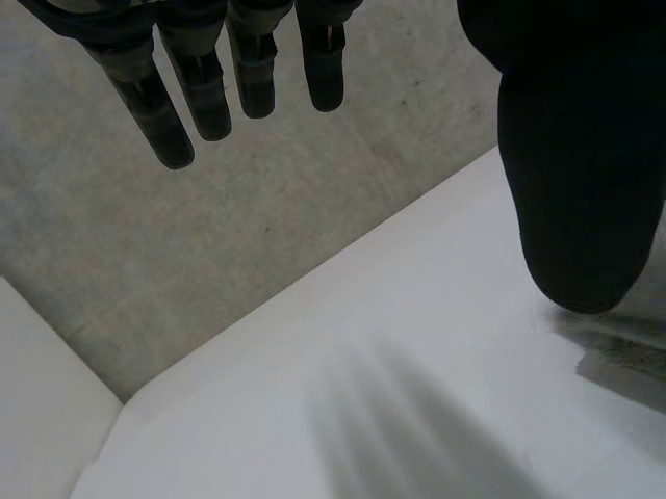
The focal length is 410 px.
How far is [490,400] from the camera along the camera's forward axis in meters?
0.25

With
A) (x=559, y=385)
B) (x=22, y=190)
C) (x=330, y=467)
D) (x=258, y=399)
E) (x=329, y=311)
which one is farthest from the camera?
(x=22, y=190)

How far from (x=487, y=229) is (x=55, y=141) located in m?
0.60

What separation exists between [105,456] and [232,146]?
0.46m

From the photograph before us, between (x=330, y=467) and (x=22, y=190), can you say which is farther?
(x=22, y=190)

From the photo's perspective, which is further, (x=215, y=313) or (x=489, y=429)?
(x=215, y=313)

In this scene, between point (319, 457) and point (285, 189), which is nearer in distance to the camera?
point (319, 457)

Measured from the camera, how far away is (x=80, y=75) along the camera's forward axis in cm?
57.7

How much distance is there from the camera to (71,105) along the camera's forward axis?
0.58 meters

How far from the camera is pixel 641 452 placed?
0.18 meters

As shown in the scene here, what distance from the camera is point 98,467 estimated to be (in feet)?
1.62

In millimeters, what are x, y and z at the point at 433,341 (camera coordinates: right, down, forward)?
(81, 72, 333)

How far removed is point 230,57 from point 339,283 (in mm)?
378

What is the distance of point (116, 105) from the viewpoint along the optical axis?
0.59 metres

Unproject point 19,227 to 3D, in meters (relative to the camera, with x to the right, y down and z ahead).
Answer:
(-0.465, -0.038, 0.598)

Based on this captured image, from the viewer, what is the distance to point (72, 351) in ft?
2.06

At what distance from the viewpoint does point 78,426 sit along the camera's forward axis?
549mm

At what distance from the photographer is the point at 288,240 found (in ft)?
2.25

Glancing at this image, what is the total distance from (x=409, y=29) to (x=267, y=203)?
36.7 centimetres

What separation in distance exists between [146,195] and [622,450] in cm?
63.6

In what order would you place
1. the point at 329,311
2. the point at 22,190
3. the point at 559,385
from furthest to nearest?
the point at 22,190, the point at 329,311, the point at 559,385

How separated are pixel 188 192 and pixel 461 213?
41.0 centimetres

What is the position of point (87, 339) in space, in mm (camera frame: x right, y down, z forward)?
(-394, 138, 648)
